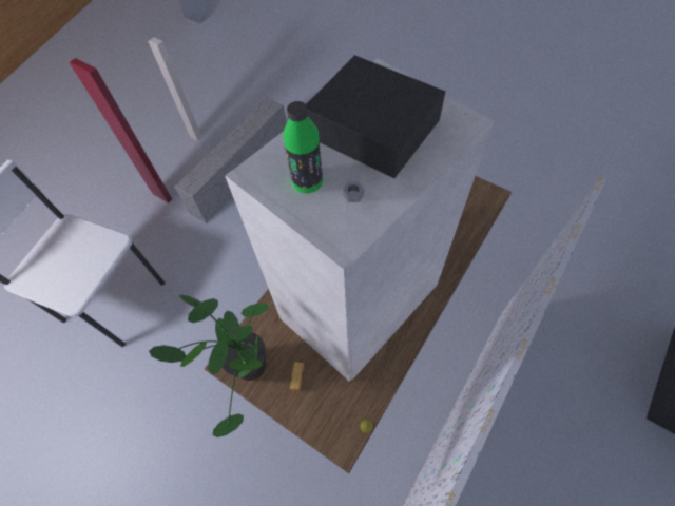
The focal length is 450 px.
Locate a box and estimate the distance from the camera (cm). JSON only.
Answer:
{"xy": [375, 114], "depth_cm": 79.0}

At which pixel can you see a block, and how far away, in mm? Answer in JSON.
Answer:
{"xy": [296, 376], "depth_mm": 1309}

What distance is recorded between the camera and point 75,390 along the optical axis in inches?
87.82

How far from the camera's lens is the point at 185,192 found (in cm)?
248.8

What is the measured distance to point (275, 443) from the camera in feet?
6.81

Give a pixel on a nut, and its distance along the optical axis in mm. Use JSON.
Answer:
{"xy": [353, 188], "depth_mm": 791}

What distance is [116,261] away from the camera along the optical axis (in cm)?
207.1

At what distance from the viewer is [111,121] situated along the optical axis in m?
2.27

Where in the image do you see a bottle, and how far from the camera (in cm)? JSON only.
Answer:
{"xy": [303, 149], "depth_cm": 70.2}

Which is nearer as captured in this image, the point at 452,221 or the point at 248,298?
the point at 452,221

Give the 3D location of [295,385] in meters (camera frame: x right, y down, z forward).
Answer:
(-0.120, 0.382, 1.297)

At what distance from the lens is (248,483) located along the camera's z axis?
6.546 ft

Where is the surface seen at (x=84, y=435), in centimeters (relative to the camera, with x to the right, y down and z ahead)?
(-119.1, 86.3, 212.1)

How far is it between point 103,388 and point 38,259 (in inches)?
27.37

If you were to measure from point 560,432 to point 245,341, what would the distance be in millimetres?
1603

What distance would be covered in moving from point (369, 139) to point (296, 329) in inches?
29.42

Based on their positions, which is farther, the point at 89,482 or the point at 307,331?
the point at 89,482

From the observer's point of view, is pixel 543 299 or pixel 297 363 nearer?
pixel 543 299

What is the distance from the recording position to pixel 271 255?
97.8cm

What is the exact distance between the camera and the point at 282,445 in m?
2.07

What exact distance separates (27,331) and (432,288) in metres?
2.20
